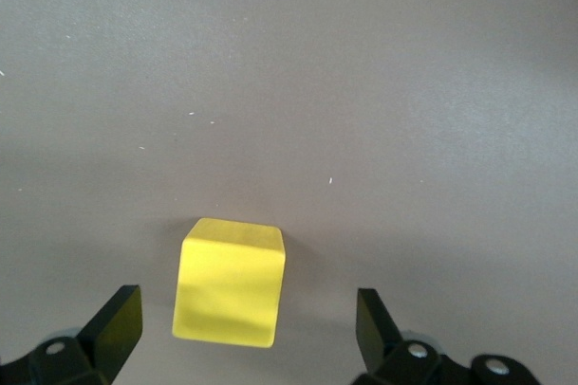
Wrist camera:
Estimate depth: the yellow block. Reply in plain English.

The yellow block sits 17.2 centimetres from the camera.

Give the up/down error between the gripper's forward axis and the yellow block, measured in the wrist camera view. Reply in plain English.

According to the wrist camera, the yellow block sits relative to the claw's center line at 1.3 centimetres up.

